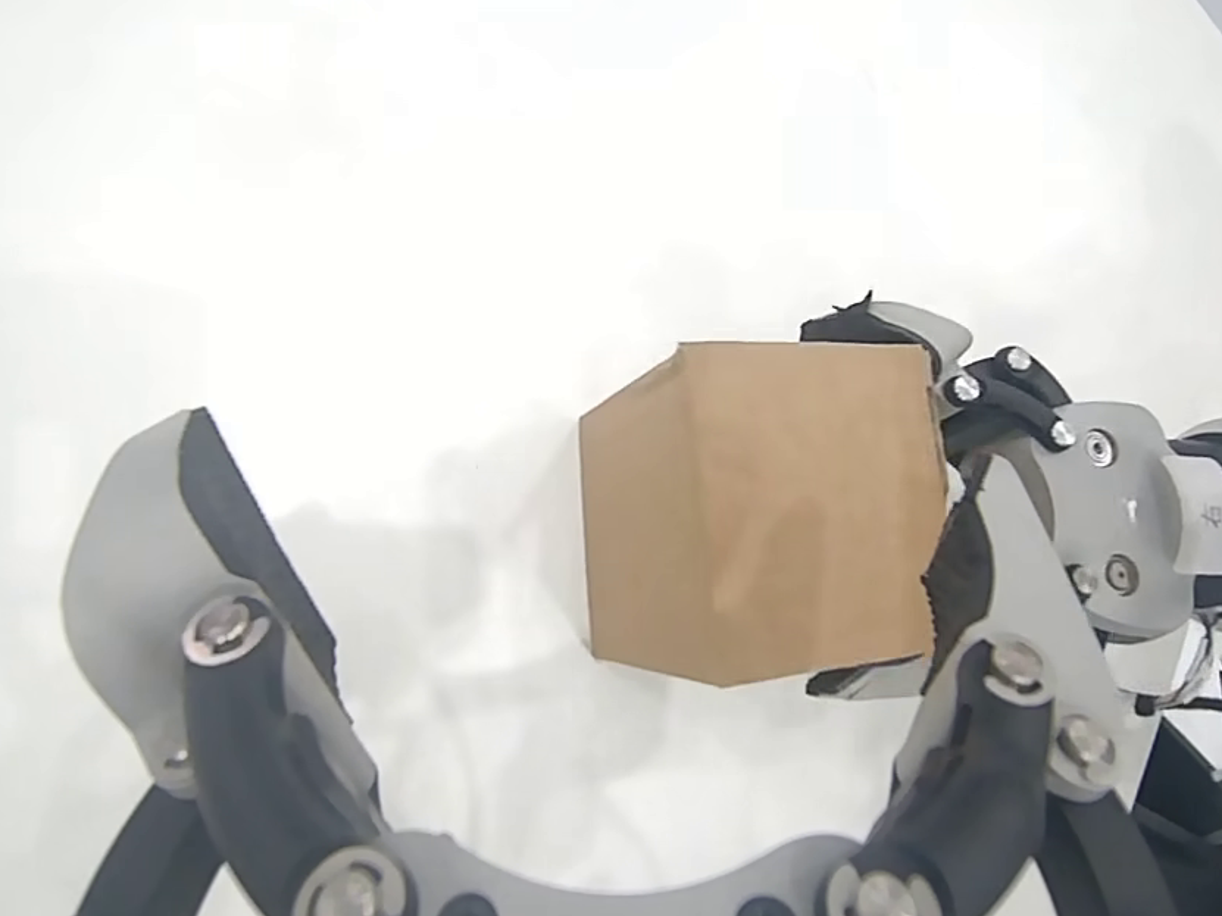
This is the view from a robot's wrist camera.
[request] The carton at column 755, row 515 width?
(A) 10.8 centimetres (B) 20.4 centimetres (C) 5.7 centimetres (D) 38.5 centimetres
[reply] A
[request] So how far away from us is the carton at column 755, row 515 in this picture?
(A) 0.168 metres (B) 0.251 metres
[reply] A
